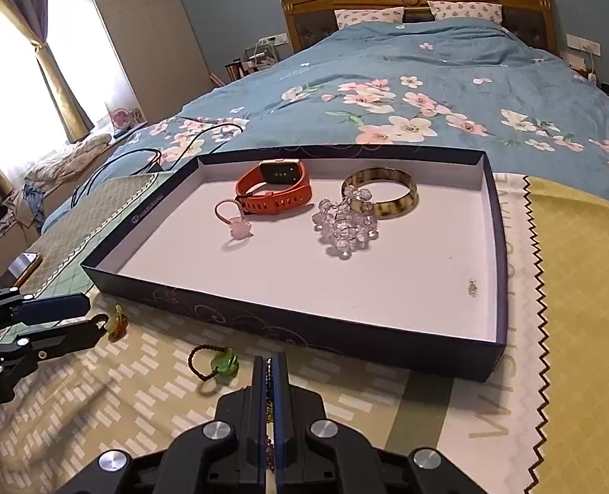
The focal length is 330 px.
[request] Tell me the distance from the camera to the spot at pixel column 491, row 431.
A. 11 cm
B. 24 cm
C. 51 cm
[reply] A. 11 cm
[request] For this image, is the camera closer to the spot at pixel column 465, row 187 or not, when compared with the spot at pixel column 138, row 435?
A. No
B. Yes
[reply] A. No
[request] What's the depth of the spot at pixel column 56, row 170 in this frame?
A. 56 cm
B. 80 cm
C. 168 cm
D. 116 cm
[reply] C. 168 cm
